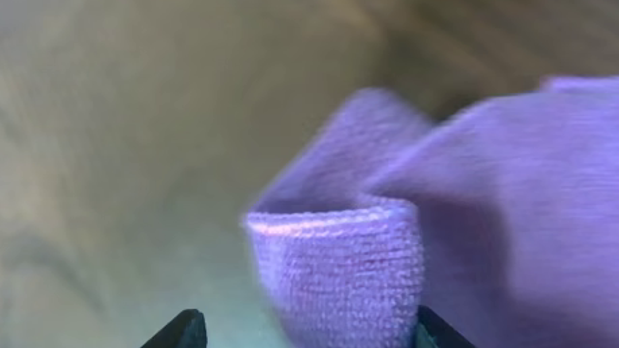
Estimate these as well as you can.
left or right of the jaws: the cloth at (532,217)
right

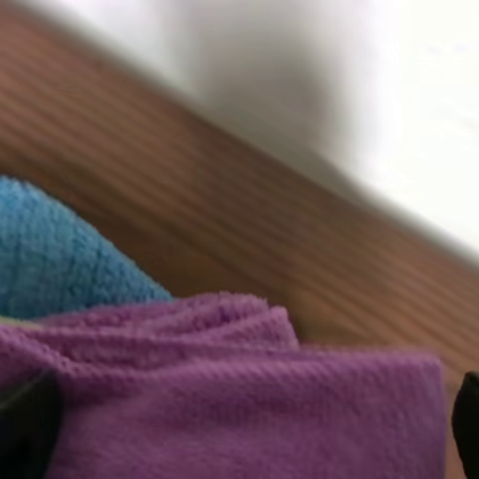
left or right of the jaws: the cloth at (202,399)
left

